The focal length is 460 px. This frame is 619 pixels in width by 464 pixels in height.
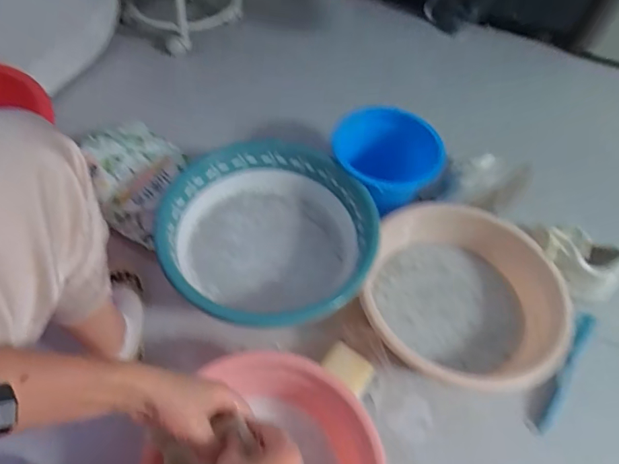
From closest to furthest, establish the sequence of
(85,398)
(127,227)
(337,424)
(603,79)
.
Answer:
(85,398) < (337,424) < (127,227) < (603,79)

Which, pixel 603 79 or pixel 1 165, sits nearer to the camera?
pixel 1 165

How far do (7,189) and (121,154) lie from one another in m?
0.553

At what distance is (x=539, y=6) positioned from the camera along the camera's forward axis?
47.43 inches

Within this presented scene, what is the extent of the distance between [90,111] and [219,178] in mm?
931

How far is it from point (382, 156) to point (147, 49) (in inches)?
28.96

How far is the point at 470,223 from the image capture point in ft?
2.760

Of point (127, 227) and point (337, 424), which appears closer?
point (337, 424)

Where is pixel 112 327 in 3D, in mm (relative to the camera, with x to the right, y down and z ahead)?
(-278, 136, 631)

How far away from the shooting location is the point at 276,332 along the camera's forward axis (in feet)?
2.577

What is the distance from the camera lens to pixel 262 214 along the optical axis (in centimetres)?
87.8

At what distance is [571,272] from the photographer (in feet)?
2.762

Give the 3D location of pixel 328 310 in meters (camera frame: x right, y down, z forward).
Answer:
(0.027, 0.118, 0.697)

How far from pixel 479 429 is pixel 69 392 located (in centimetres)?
61.7

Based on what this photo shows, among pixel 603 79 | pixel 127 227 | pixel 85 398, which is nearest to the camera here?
pixel 85 398

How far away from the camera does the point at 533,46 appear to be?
52.18 inches

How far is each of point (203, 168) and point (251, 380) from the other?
0.380 metres

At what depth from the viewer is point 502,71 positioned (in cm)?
137.8

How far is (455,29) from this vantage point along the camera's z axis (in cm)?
128.4

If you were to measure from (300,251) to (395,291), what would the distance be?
0.183 metres

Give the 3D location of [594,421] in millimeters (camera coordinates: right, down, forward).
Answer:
(415, 278, 717)

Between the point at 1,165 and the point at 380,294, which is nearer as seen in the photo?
the point at 1,165

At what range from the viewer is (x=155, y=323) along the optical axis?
832 millimetres
